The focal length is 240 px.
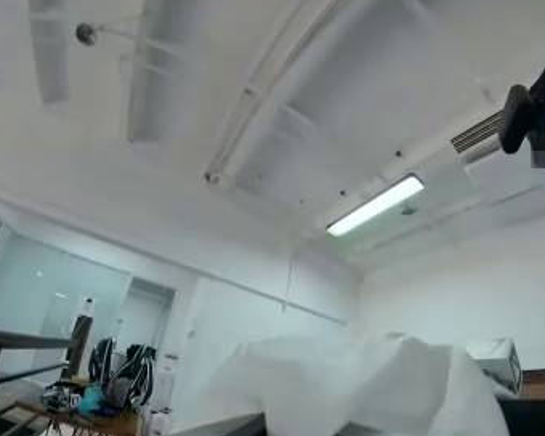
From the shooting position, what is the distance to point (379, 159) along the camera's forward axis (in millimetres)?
2580

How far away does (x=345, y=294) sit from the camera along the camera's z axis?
3607 millimetres

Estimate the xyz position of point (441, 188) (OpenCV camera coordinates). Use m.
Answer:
(1.762, -0.406, 2.342)

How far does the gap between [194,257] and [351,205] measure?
2.017m

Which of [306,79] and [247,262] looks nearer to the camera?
[306,79]

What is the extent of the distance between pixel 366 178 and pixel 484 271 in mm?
1748

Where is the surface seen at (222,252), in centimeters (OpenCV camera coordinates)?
(-62.9, 41.2, 297.5)

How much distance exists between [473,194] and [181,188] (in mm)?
3386

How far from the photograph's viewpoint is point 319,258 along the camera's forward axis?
11.929 feet

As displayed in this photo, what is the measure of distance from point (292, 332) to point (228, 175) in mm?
2234

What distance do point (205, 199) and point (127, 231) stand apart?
1.060 metres

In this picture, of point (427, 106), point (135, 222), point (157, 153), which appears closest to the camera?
point (427, 106)

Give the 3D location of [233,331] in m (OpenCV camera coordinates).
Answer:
(-0.489, 1.342, 2.672)

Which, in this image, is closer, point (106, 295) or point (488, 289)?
point (488, 289)

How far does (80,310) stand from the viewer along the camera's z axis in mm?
1947

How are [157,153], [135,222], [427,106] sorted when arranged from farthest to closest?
[157,153], [135,222], [427,106]

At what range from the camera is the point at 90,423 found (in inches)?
26.42

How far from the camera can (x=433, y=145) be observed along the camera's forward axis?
2.113 m

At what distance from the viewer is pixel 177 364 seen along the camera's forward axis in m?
3.101

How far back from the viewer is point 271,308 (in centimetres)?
299.6

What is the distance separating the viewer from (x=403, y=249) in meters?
3.236

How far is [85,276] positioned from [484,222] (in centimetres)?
578.4

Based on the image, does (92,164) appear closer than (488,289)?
No
